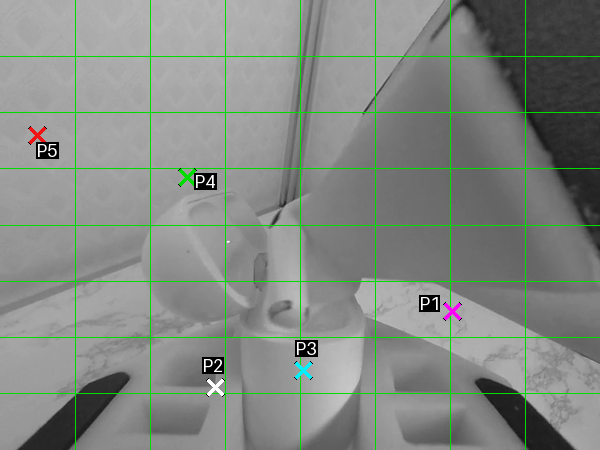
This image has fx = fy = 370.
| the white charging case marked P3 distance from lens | 59 millimetres |
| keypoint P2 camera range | 64 millimetres |
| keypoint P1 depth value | 610 millimetres |
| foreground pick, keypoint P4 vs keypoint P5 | keypoint P5 |
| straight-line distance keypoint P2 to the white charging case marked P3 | 17 millimetres |
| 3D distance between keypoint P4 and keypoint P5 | 251 millimetres |
